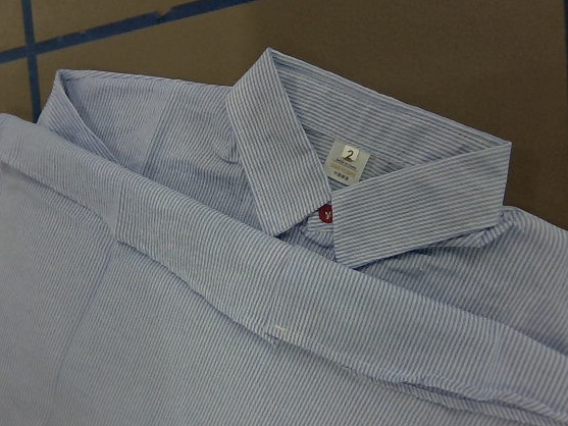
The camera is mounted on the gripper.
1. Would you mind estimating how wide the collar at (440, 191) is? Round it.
About 9 cm
